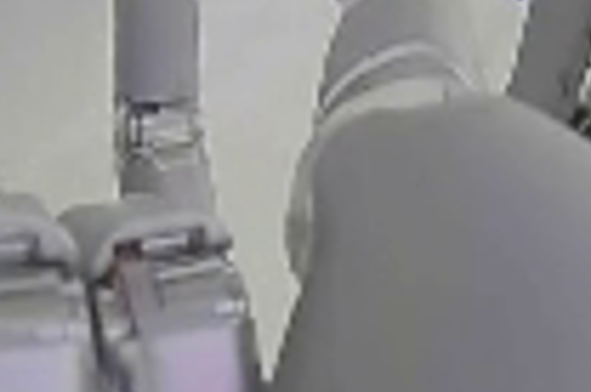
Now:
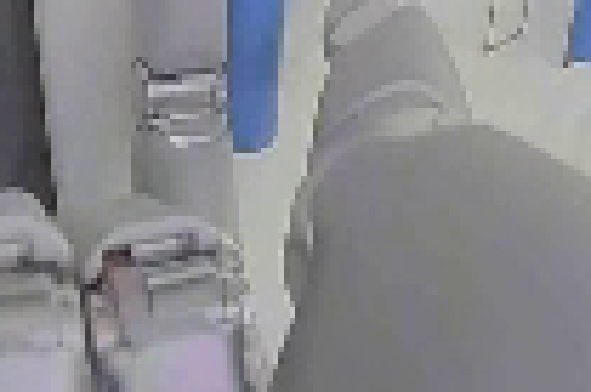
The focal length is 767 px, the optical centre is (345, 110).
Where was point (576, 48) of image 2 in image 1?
out of view
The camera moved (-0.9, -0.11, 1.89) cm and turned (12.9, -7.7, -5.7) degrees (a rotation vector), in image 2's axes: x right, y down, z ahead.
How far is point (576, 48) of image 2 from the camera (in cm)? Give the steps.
Same point in image 1: out of view, so can't triangulate
Estimated depth ≈ 23.0 cm
